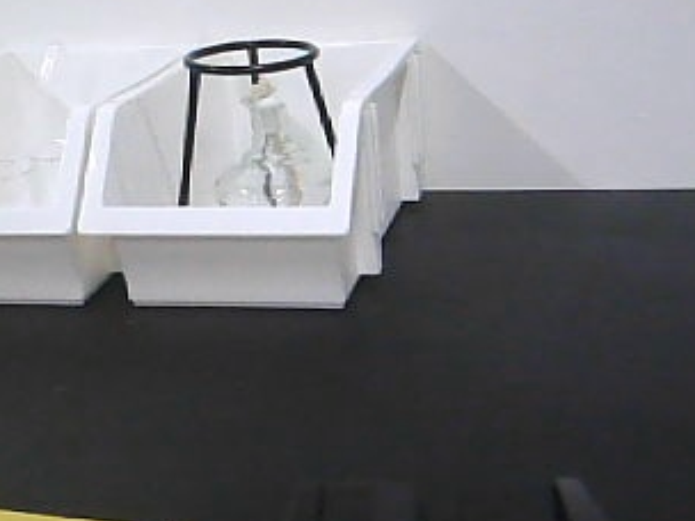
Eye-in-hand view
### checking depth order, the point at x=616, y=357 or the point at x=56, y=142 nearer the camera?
the point at x=616, y=357

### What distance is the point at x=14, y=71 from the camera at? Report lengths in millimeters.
853 millimeters

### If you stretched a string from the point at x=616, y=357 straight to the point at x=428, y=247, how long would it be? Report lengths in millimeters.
190 millimeters

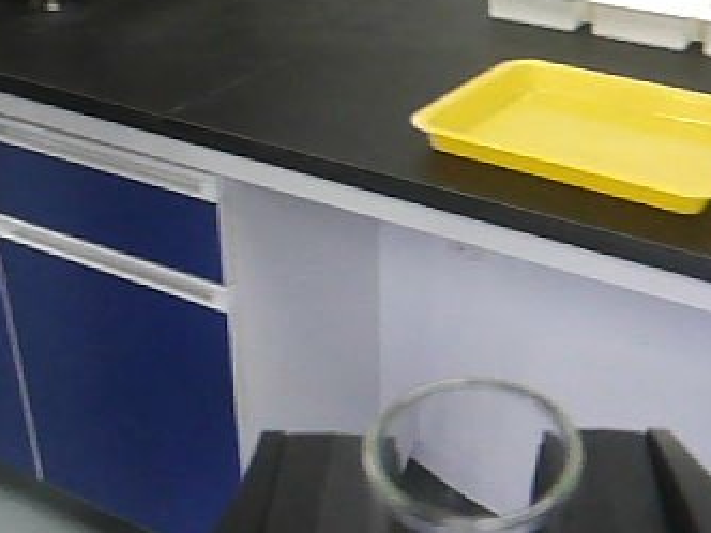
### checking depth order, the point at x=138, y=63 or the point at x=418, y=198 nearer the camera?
the point at x=418, y=198

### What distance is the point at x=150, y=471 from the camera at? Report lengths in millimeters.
1535 millimeters

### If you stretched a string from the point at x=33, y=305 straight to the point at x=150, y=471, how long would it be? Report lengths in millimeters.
283 millimeters

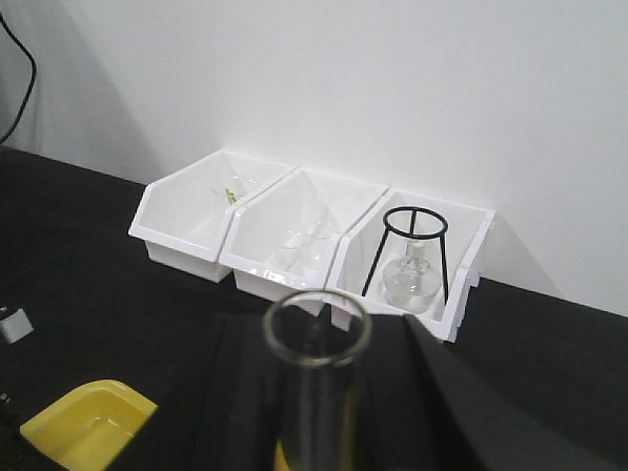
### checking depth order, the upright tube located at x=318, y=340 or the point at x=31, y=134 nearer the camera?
the upright tube located at x=318, y=340

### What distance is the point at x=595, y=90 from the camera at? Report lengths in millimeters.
627 millimeters

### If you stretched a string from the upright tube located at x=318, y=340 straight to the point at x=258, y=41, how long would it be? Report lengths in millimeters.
777 millimeters

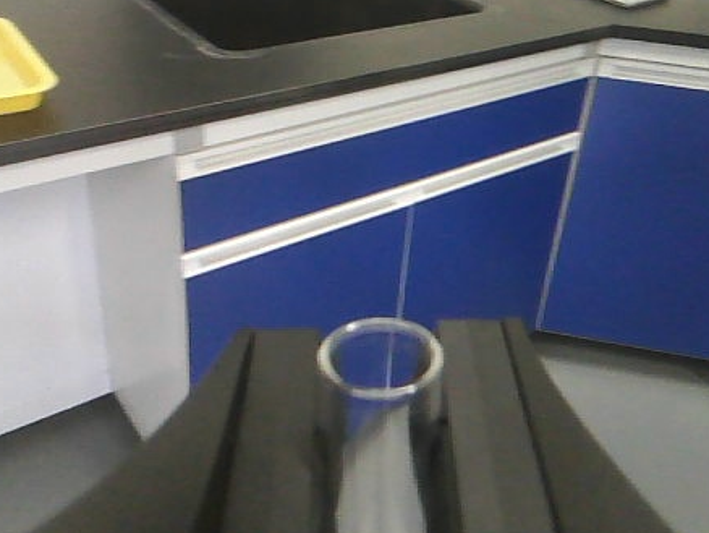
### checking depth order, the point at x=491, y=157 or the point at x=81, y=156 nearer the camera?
the point at x=81, y=156

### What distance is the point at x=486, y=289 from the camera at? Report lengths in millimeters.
1520 millimeters

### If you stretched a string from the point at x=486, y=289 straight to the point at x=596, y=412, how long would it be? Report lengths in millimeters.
354 millimeters

